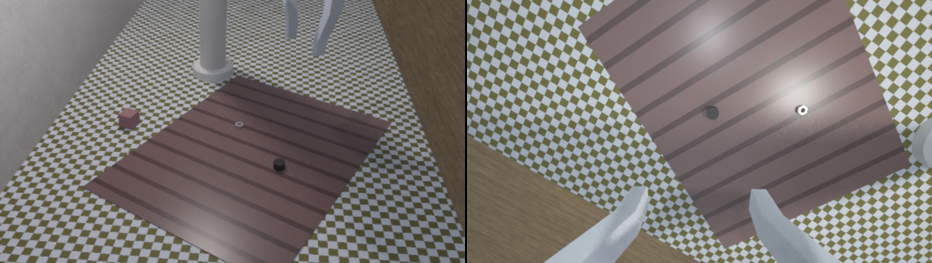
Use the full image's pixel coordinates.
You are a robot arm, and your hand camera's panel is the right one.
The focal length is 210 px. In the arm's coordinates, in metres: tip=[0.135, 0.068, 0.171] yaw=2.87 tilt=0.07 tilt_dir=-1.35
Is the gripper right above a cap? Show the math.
Cap: at (712, 112)
Spot straight below the gripper: (704, 124)
Error right in the picture ≈ 0.012 m
Error up in the picture ≈ 0.021 m
Picture right, in the arm's axes = (cos(yaw), sin(yaw)) = (cos(2.87), sin(2.87)) = (-0.963, 0.268)
Picture up, in the arm's axes = (-sin(yaw), cos(yaw)) = (-0.268, -0.963)
Move = error right · picture right + error up · picture up = 0.012 · (-0.963, 0.268) + 0.021 · (-0.268, -0.963) = (-0.017, -0.017) m
New position = tip + move = (0.135, 0.068) + (-0.017, -0.017) = (0.118, 0.051) m
Distance to move = √((-0.017)² + (-0.017)²) = 0.024 m
Lined up (within 0.02 m)? 0.024 ≥ 0.02, so no
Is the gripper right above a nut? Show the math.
Nut: at (803, 111)
Spot straight below the gripper: (704, 124)
Error right in the picture ≈ 0.153 m
Error up in the picture ≈ 0.025 m
Picture right, in the arm's axes = (cos(yaw), sin(yaw)) = (cos(2.87), sin(2.87)) = (-0.963, 0.268)
Picture up, in the arm's axes = (-sin(yaw), cos(yaw)) = (-0.268, -0.963)
Move = error right · picture right + error up · picture up = 0.153 · (-0.963, 0.268) + 0.025 · (-0.268, -0.963) = (-0.154, 0.017) m
New position = tip + move = (0.135, 0.068) + (-0.154, 0.017) = (-0.019, 0.085) m
Distance to move = √((-0.154)² + 0.017²) = 0.155 m
Lined up (within 0.02 m)? 0.155 ≥ 0.02, so no
